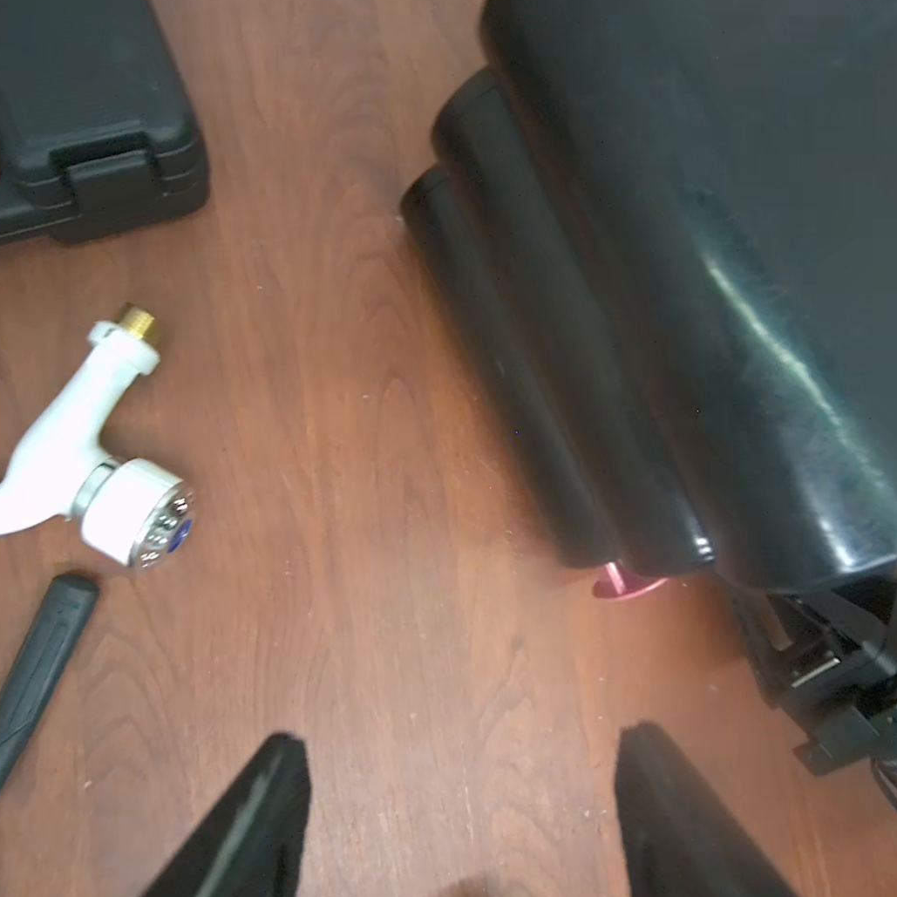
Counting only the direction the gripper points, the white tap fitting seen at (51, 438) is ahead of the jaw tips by 14.4 cm.
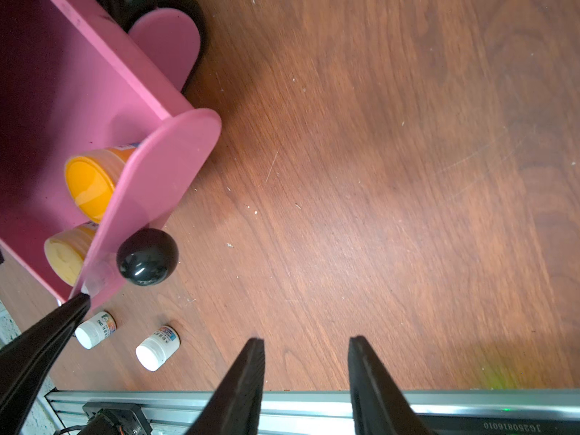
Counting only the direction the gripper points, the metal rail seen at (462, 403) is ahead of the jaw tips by 4.5 cm.
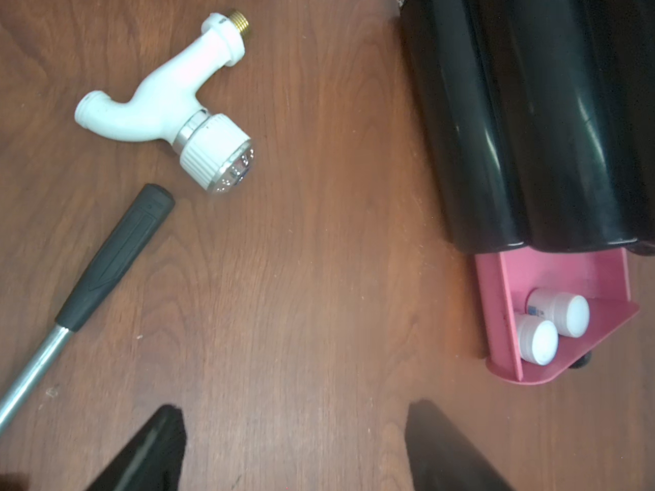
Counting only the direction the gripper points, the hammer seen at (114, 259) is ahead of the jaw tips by 8.7 cm.
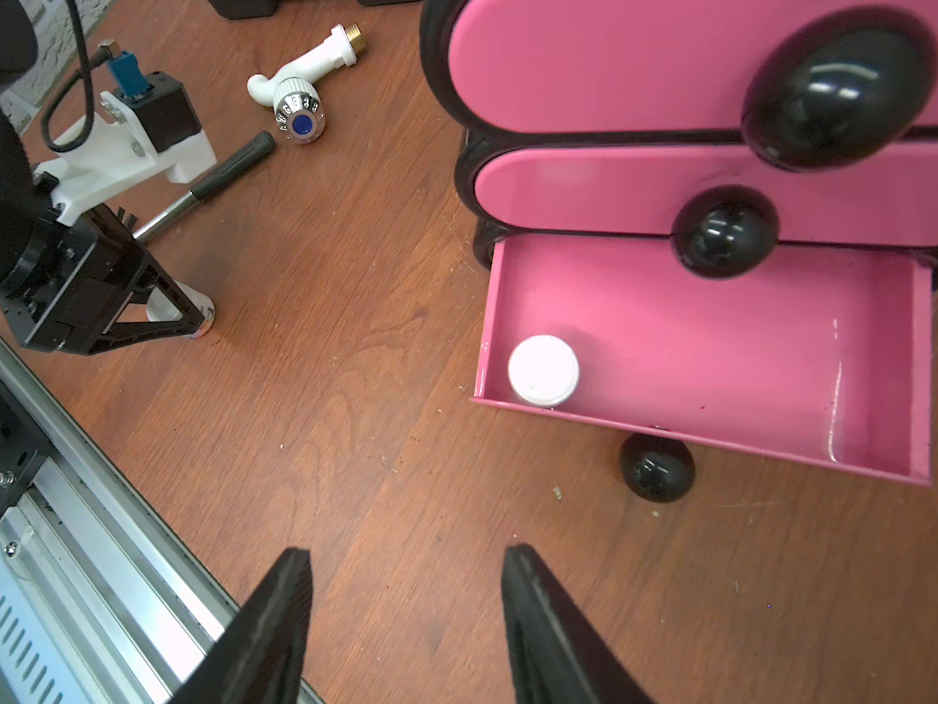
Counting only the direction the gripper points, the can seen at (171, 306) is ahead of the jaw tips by 20.2 cm.
